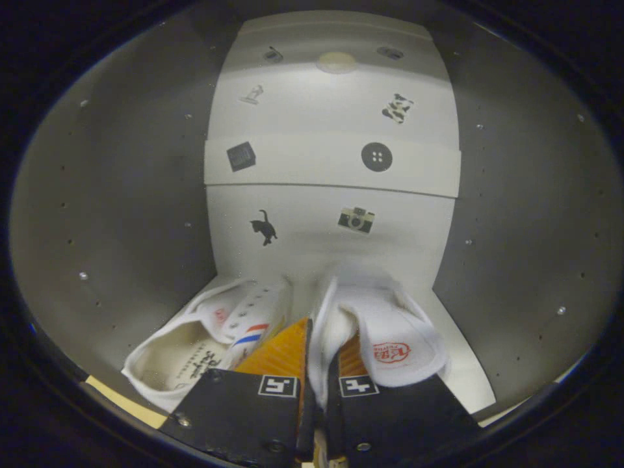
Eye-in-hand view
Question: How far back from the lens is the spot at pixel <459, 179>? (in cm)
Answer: 22.2 centimetres.

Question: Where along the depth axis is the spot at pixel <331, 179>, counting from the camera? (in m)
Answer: 0.246 metres.

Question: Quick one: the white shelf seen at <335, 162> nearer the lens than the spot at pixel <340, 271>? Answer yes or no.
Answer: Yes.

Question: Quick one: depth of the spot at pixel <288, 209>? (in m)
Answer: 0.263 metres.

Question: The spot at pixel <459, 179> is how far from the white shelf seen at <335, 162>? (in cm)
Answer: 16.5 centimetres.

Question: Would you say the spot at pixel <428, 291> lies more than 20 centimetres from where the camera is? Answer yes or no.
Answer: Yes.

